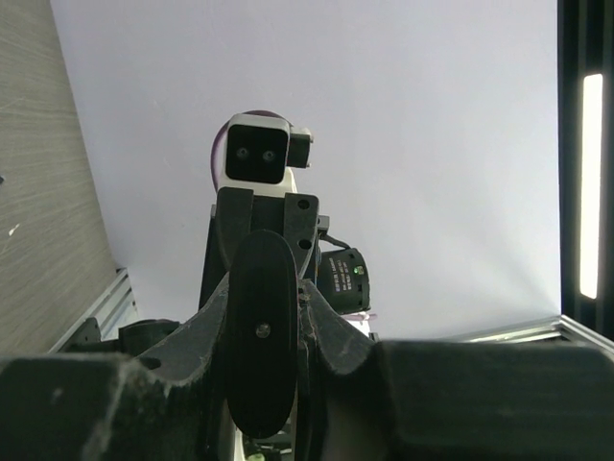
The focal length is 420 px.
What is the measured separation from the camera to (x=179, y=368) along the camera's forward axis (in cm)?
6.8

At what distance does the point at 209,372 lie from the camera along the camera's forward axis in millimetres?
81

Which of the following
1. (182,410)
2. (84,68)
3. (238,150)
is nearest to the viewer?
(182,410)

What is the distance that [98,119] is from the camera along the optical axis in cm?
72.8

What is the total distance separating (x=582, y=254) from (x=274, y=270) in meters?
3.059

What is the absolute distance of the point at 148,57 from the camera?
2.375 feet

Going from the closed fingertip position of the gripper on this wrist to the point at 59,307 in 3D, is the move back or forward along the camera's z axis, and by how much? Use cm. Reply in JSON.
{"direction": "forward", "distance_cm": 37.8}

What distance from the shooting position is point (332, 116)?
802mm

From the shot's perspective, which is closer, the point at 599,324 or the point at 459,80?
the point at 459,80

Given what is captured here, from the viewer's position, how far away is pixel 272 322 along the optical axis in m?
0.083

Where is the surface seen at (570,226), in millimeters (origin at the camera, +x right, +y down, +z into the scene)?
(1601, -26, 2630)

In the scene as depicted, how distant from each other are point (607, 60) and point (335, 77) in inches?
81.48

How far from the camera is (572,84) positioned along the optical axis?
7.871 feet

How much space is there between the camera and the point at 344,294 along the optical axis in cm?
35.0

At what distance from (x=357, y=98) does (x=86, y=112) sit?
50.1 centimetres

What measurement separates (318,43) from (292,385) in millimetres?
782

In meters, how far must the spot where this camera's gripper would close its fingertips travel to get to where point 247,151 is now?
0.160

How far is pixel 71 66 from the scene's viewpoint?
701 millimetres

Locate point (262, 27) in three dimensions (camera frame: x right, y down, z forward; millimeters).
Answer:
(-82, -369, 747)

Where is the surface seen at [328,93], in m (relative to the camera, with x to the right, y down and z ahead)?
(0.039, -0.259, 0.791)

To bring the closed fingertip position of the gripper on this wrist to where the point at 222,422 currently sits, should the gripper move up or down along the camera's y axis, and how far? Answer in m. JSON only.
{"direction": "down", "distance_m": 0.027}

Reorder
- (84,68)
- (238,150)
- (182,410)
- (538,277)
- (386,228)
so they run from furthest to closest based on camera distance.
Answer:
(538,277) → (386,228) → (84,68) → (238,150) → (182,410)

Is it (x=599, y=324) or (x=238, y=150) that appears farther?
(x=599, y=324)

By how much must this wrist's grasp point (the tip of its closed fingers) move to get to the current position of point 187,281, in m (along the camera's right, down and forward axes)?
(-0.231, 0.086, 0.680)

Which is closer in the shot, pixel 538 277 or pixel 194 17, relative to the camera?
pixel 194 17

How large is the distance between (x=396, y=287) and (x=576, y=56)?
2.182m

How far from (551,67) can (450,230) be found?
0.376 m
